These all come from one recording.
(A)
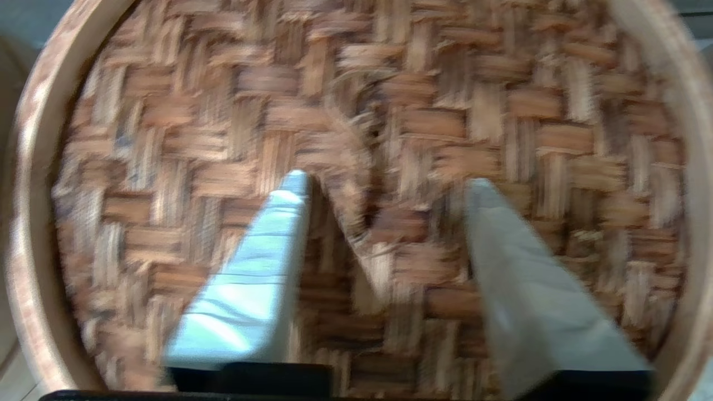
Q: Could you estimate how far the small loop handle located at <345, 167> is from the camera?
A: approximately 14.1 cm
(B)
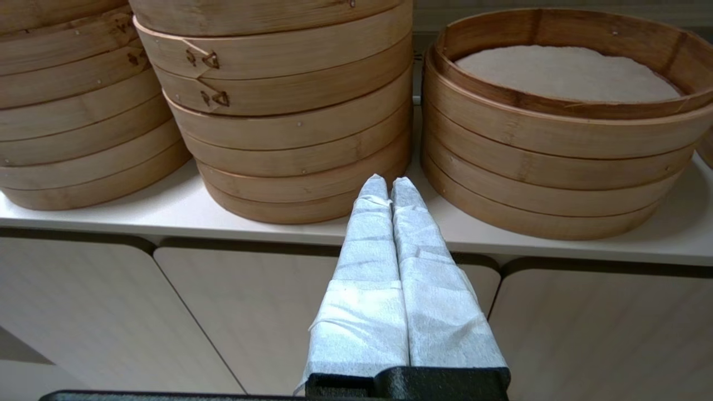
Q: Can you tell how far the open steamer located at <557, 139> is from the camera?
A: approximately 29.1 cm
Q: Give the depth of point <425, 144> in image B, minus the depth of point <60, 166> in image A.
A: 26.0 cm
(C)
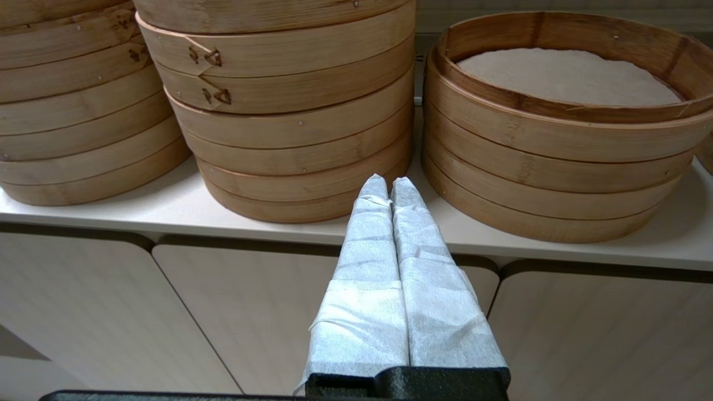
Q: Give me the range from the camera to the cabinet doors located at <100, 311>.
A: approximately 62.3 cm
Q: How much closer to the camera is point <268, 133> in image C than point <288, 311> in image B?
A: 19.4 cm
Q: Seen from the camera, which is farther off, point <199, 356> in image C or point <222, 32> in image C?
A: point <199, 356> in image C
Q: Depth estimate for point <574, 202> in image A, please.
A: approximately 13.8 cm
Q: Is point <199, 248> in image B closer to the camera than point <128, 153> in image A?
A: no
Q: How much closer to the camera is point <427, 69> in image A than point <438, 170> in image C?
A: 25.3 cm
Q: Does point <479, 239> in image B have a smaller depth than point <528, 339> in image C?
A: yes
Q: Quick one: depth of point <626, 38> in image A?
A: approximately 14.0 cm
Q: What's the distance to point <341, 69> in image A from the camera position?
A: approximately 14.3 cm
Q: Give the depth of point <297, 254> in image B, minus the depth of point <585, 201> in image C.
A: 9.5 cm
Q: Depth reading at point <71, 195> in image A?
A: approximately 14.7 cm
